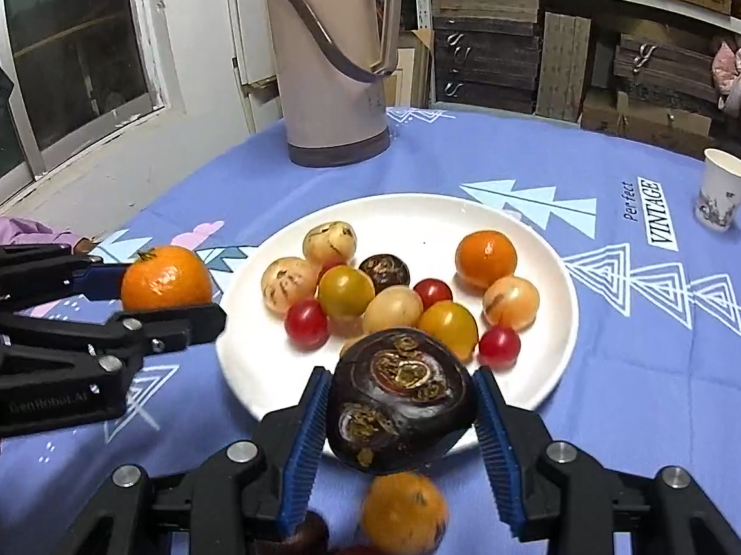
Q: If the plate at 540,261 were shoved to the right across the picture, would it head toward the edge or the middle?
A: The edge
Q: Suppose the dark purple mangosteen and the yellow-orange fruit at 403,512 were aligned directly in front of the lens, one behind the other. Which would hide the other, the yellow-orange fruit at 403,512 or the dark purple mangosteen?
A: The dark purple mangosteen
Q: When painting this scene from back to front, would the dark purple mangosteen be painted before the yellow-orange fruit at 403,512?
A: No
Q: In a coordinate system for this image where y increases upward, would the yellow-orange fruit at 403,512 get a lower y value than the dark purple mangosteen?
A: Yes
Q: If this picture were projected onto a translucent screen, which side would the plate at 540,261 be on for someone watching from behind it: right or left?
A: Left
